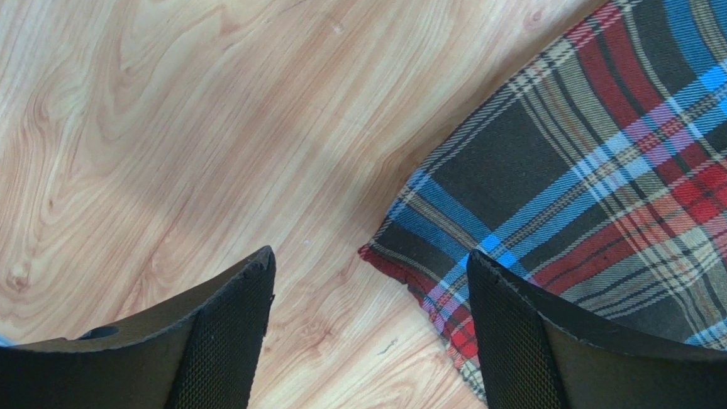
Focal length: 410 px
Measured from the camera, the spot at (62, 202) sits behind the spot at (249, 378) by 2.5 inches.
Of the spot at (383, 345) and the spot at (561, 76), the one in front from the camera's view is the spot at (561, 76).
Measured point to point, the spot at (277, 136) and the spot at (561, 76) are 4.4 inches apart.
